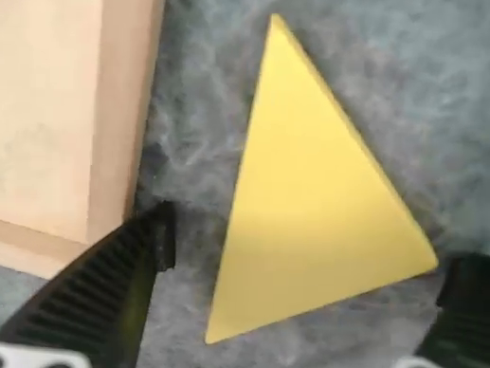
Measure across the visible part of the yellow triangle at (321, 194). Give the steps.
Physical size ≈ 4.3 cm
Endpoints: (237, 177), (410, 212)
Size in pixels = √((410 − 237)² + (212 − 177)²) = 177 px
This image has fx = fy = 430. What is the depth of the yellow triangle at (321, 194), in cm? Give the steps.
Distance = focal length × physical size / size in pixels = 430 × 4.3 / 177 = 10.4 cm
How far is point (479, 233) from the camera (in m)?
0.11
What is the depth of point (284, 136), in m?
0.10
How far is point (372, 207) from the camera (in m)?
0.10
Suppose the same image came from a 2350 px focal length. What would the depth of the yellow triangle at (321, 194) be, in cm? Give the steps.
Distance = focal length × physical size / size in pixels = 2350 × 4.3 / 177 = 57.1 cm
